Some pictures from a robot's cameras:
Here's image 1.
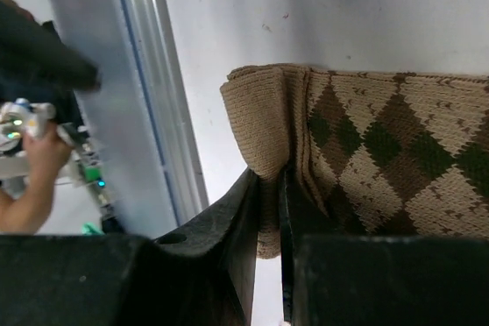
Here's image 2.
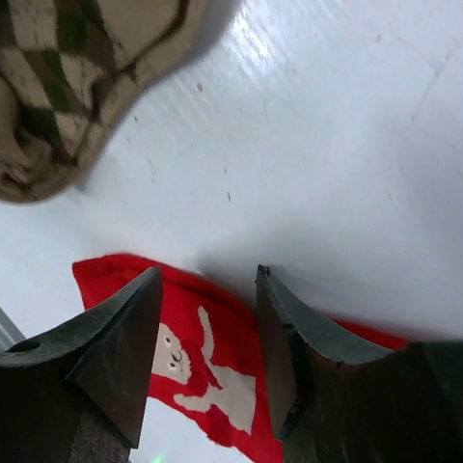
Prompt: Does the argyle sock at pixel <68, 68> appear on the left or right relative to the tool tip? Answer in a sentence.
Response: Horizontally, the argyle sock at pixel <68, 68> is offset from the gripper to the left.

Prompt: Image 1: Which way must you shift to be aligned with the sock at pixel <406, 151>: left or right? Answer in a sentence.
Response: To line up with the sock at pixel <406, 151>, the gripper must shift right.

